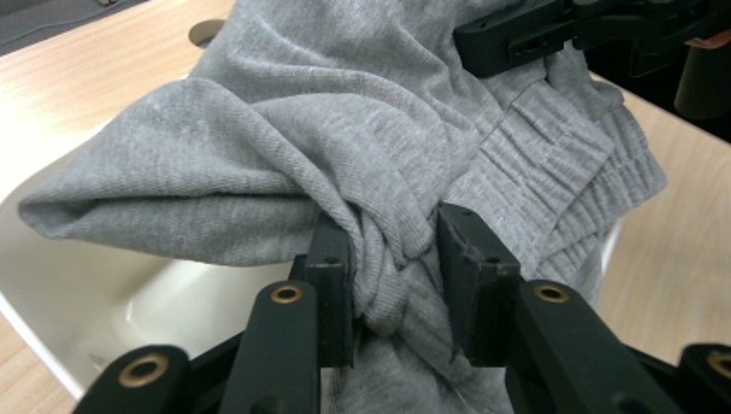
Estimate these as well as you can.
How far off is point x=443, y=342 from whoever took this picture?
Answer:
9.3 cm
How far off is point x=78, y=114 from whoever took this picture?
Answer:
28.1 cm
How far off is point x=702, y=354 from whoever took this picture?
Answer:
6.1 cm
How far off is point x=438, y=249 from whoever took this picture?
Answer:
9.9 cm
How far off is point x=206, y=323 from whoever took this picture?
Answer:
21.1 cm
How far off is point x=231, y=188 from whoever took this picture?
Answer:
9.2 cm
